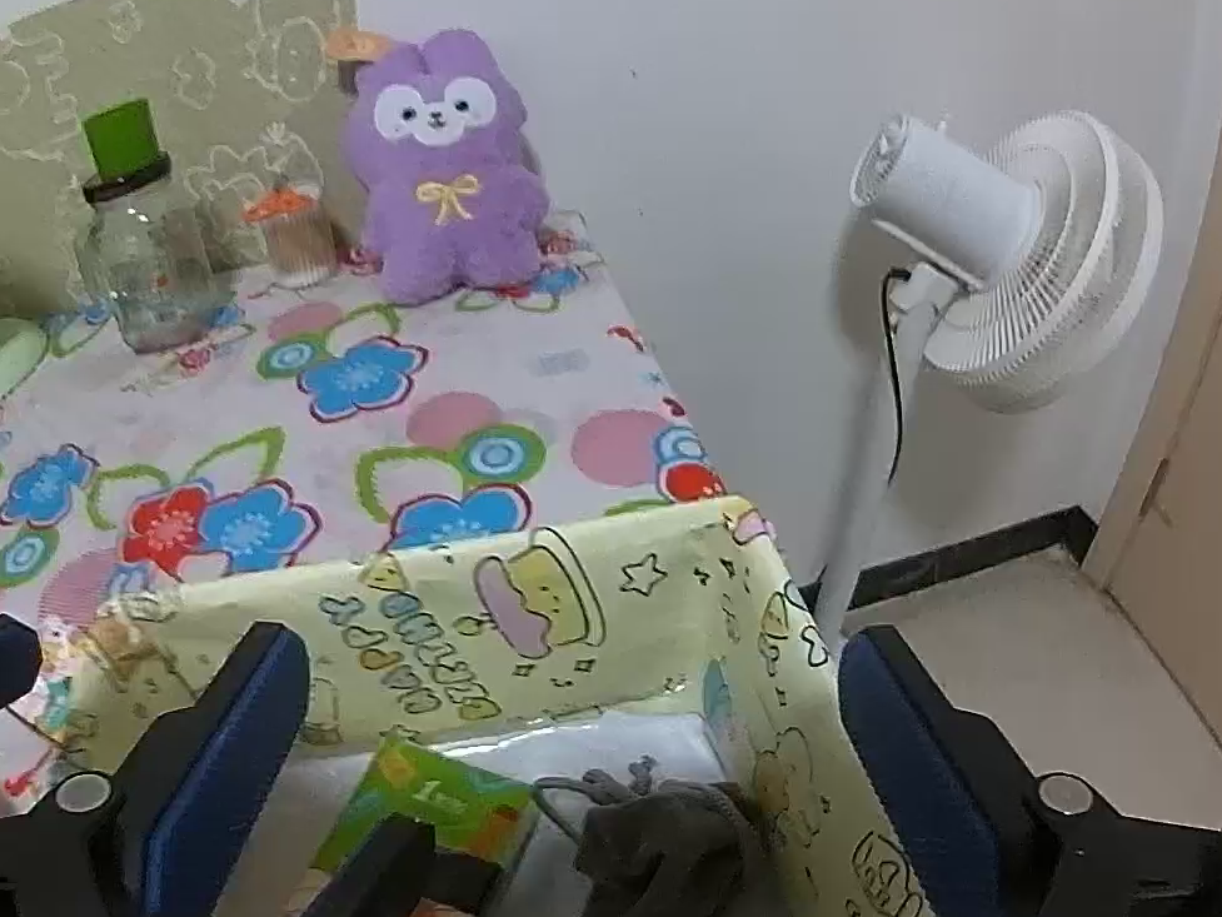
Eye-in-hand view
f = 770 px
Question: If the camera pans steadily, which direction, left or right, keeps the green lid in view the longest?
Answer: left

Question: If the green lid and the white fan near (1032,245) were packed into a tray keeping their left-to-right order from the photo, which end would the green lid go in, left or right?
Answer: left

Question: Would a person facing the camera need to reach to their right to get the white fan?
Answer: no

